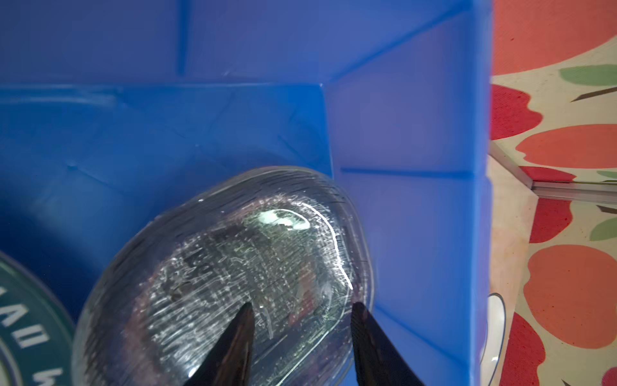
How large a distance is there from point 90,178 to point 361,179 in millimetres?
140

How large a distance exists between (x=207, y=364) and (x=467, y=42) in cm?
13.3

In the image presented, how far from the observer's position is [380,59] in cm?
10.8

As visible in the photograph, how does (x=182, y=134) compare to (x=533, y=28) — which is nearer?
(x=182, y=134)

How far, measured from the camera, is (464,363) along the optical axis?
0.111 meters

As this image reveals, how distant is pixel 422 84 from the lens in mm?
95

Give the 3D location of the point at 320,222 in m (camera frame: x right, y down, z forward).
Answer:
(0.010, 0.019, 0.133)

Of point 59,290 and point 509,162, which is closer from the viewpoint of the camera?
point 59,290

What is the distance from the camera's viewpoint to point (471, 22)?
0.256ft

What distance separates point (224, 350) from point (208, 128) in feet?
0.323

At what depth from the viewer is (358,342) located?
3.25 inches

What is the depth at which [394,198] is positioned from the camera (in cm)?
12.2

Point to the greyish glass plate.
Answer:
[234,267]

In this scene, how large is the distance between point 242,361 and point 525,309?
709 mm

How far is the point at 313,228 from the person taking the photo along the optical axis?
13.4 centimetres

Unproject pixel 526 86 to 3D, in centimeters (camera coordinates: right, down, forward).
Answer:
(25.1, -10.8, 24.2)

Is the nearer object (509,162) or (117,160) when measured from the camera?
(117,160)

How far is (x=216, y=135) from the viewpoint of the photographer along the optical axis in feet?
0.402
